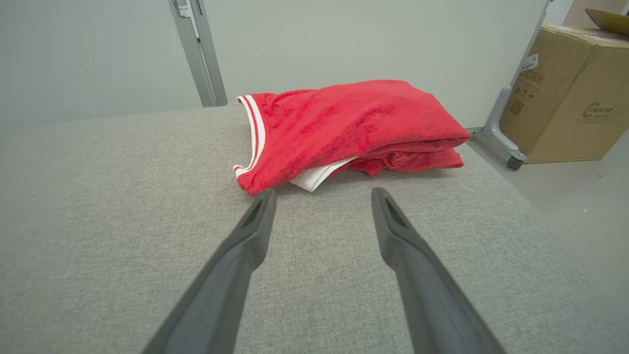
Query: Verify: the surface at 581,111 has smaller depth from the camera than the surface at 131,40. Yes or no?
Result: No.
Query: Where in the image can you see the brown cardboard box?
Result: 565,88
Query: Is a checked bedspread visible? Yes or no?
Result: No.
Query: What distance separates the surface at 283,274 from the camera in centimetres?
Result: 18.4 centimeters.
